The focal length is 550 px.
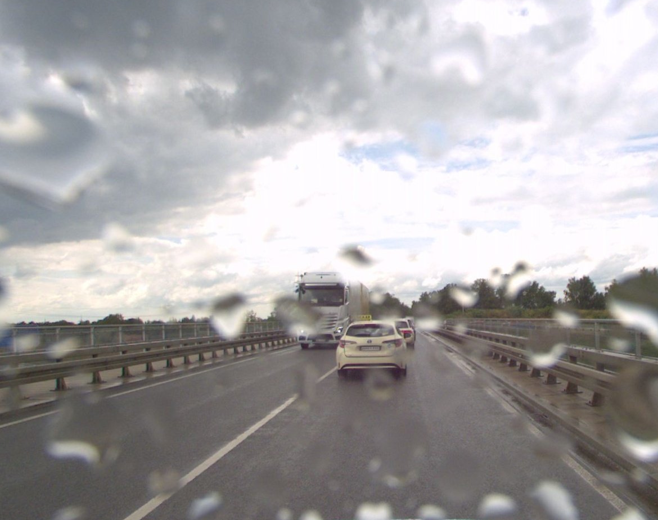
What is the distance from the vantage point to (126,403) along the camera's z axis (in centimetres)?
1035

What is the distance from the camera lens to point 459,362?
16.9 meters

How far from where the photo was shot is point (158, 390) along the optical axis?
12.1 meters

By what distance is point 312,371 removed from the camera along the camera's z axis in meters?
15.4

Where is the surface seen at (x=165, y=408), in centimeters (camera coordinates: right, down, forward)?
(-271, 252, 949)

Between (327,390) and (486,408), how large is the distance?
12.7 feet

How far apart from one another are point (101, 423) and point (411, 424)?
460cm

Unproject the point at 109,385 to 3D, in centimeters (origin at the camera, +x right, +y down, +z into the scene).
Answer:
(-481, 280, 1271)

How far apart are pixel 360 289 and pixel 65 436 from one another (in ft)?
95.6

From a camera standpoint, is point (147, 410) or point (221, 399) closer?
point (147, 410)

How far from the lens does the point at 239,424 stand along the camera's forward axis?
7.90m

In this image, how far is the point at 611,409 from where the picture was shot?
7215 millimetres

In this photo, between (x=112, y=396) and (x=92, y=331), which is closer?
(x=112, y=396)

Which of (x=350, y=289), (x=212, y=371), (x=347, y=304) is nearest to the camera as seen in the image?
(x=212, y=371)

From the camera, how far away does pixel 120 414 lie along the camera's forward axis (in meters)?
9.15

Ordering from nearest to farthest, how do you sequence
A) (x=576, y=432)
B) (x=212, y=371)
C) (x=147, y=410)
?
(x=576, y=432), (x=147, y=410), (x=212, y=371)

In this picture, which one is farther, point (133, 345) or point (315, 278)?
point (315, 278)

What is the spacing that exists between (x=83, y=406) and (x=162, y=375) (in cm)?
480

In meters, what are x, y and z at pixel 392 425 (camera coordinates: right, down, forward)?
(0.89, 2.25, 7.29)

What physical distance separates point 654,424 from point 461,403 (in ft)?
11.1

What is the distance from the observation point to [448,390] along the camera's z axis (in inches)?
417

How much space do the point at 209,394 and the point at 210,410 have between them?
73.5 inches

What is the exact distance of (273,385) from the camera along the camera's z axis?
40.0ft
